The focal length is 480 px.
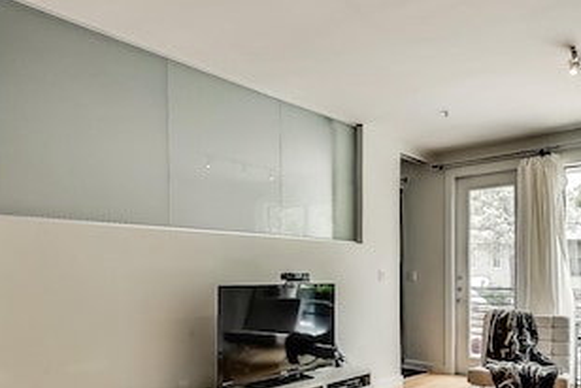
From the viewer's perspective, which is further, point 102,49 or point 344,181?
point 344,181

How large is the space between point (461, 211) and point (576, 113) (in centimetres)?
162

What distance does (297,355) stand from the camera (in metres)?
3.38

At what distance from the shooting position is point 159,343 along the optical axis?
10.0 feet

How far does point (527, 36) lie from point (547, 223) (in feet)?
7.37

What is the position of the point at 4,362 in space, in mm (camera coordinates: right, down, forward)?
(-1415, 867, 2488)

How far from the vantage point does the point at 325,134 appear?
14.9 ft

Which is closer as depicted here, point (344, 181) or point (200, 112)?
point (200, 112)

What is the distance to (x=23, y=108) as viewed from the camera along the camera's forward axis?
2905mm

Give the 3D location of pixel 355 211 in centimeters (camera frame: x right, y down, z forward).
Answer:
(67, 20, 468)

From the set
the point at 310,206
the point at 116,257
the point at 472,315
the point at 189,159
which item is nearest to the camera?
the point at 116,257

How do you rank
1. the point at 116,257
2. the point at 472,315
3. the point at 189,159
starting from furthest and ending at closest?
the point at 472,315, the point at 189,159, the point at 116,257

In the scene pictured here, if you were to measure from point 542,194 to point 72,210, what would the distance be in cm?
406

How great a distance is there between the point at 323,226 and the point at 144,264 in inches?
71.0

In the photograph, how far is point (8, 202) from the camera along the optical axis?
277 centimetres

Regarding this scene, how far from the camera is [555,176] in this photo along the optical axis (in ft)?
14.8

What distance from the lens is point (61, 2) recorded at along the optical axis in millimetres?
2904

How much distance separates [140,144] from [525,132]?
3716 millimetres

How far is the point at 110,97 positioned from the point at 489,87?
2691 mm

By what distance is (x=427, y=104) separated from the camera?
417cm

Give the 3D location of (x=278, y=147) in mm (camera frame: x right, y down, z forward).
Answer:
(-70, -352, 4119)

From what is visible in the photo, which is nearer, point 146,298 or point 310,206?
point 146,298

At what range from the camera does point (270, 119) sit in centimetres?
409
